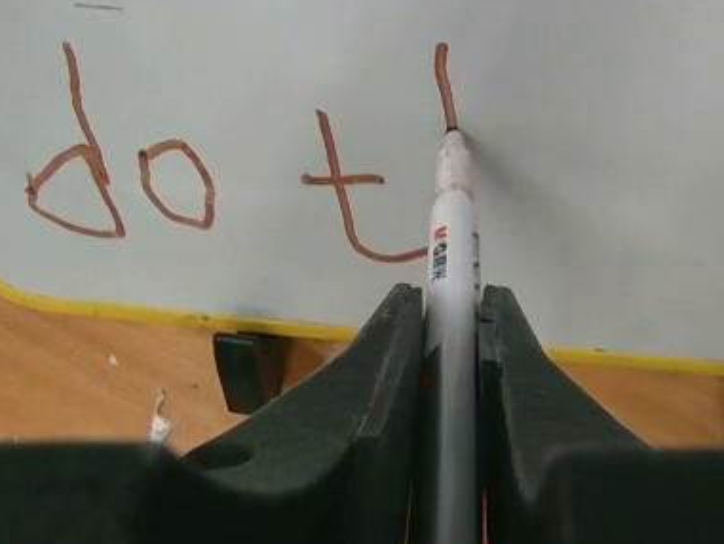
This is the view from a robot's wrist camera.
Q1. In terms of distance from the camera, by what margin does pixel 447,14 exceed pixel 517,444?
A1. 9.2 cm

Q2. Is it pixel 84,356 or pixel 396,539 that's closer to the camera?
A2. pixel 396,539

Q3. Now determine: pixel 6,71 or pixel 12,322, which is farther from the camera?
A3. pixel 12,322

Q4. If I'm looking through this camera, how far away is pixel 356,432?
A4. 8.5 cm

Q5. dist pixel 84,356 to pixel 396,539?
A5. 22.0 cm

